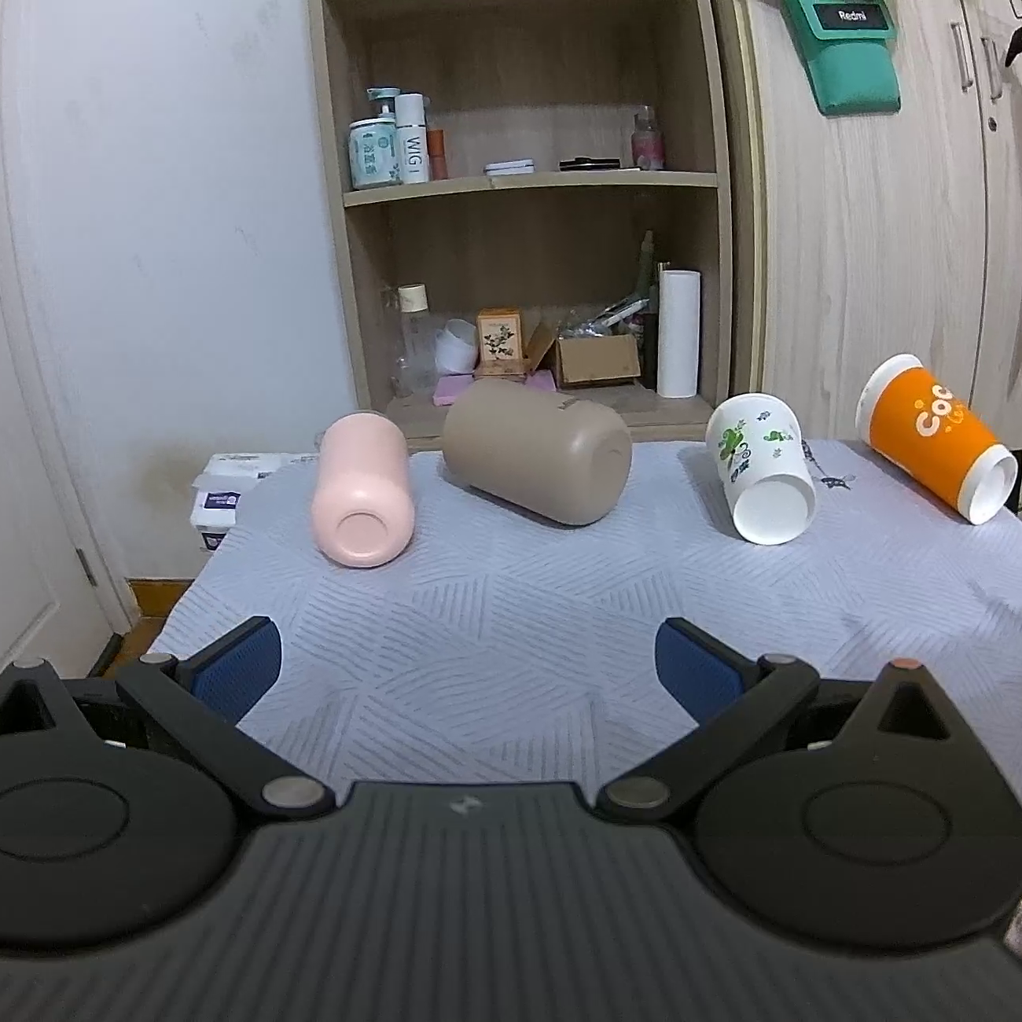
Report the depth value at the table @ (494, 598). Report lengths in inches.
~11.9 inches
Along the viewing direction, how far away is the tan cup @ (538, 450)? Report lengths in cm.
~33.5 centimetres
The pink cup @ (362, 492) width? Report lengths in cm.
~5.5 centimetres
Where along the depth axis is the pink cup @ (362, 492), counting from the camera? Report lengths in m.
~0.314 metres
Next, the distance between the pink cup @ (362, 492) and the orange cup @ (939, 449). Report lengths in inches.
~15.7 inches
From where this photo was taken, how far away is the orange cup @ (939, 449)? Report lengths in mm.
~318 millimetres
